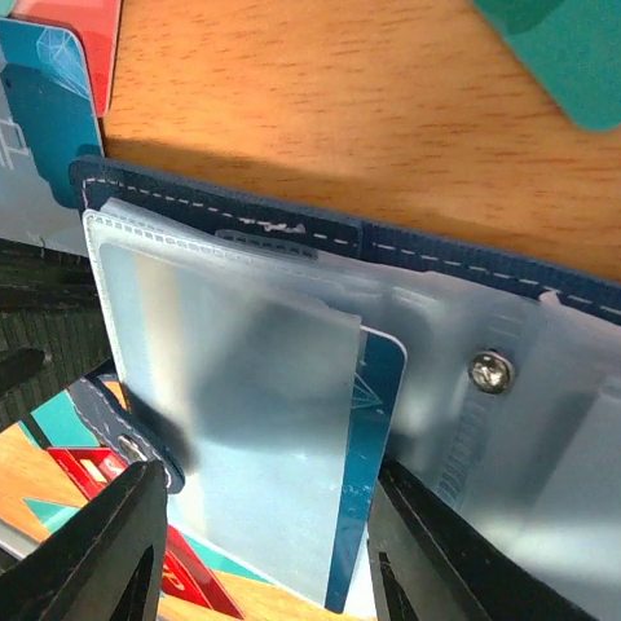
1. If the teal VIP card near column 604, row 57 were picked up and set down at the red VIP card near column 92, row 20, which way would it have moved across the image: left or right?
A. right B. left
B. left
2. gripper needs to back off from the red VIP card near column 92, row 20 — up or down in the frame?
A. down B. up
A. down
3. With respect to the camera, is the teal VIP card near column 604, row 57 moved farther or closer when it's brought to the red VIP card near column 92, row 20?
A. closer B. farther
B. farther
